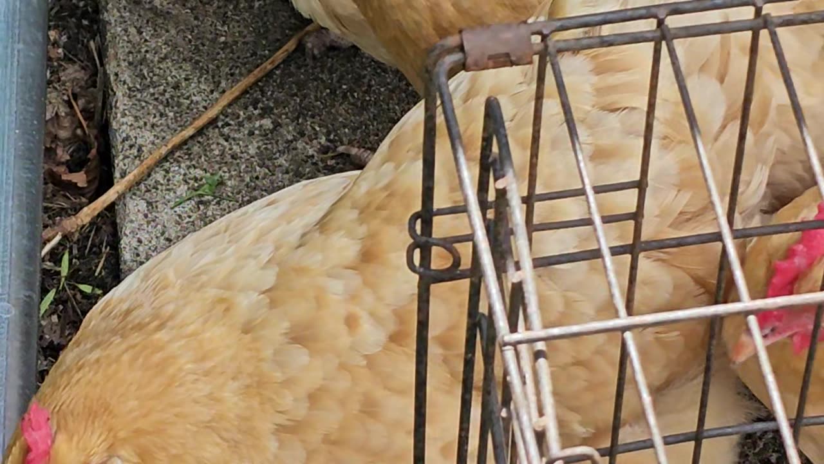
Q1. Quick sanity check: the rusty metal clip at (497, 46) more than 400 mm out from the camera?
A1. Yes

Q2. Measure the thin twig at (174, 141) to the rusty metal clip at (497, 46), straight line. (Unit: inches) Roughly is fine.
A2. 23 in

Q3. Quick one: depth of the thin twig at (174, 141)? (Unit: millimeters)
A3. 1187 mm

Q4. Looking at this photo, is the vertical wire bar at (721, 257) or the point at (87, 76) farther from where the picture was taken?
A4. The point at (87, 76)

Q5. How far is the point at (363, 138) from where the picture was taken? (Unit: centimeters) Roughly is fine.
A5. 121 cm

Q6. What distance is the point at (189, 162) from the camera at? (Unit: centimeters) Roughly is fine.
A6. 119 cm

